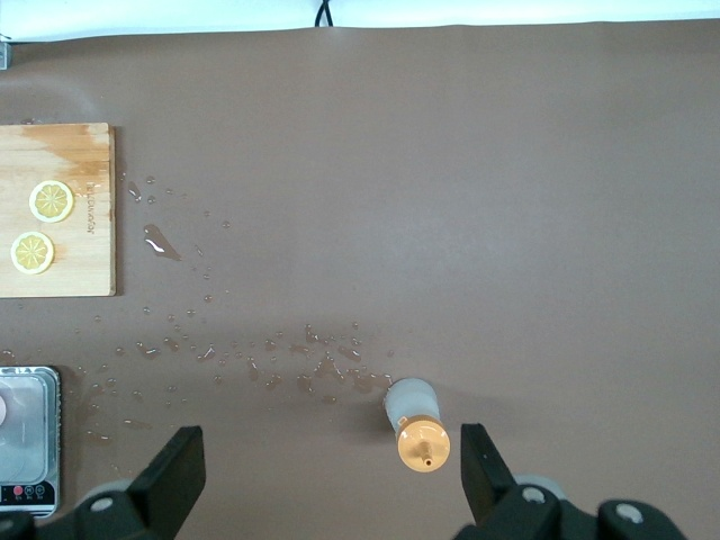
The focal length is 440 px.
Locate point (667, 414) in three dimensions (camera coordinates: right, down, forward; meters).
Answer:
(0.417, 0.195, 0.589)

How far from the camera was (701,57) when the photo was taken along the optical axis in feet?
1.953

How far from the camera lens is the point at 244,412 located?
0.603m

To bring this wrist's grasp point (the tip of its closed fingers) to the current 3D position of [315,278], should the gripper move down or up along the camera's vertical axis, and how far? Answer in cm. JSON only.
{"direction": "up", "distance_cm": 5.1}

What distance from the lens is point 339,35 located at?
609 millimetres

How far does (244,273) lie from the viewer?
60.6cm

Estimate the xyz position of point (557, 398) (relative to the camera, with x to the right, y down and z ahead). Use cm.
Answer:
(26.7, 17.4, 59.3)

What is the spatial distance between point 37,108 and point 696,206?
92.7 centimetres

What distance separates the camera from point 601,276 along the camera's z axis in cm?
59.4

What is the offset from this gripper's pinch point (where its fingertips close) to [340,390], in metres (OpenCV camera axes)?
(-0.020, 0.105, 0.437)

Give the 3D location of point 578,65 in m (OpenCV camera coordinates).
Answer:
(0.301, -0.287, 0.600)

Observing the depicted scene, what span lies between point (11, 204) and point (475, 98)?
65.8cm

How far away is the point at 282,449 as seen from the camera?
0.601 m

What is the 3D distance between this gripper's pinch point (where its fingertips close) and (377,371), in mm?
444

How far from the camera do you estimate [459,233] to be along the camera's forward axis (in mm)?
600

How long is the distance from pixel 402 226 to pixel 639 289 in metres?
0.337

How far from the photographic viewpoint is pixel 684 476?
23.10 inches

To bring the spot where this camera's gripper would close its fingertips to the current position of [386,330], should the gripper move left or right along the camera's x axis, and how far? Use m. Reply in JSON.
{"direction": "right", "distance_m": 0.044}

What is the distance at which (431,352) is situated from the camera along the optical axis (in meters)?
0.599

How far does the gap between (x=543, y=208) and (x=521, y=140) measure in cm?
10.0

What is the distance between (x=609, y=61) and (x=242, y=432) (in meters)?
0.725

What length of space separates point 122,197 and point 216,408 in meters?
0.326
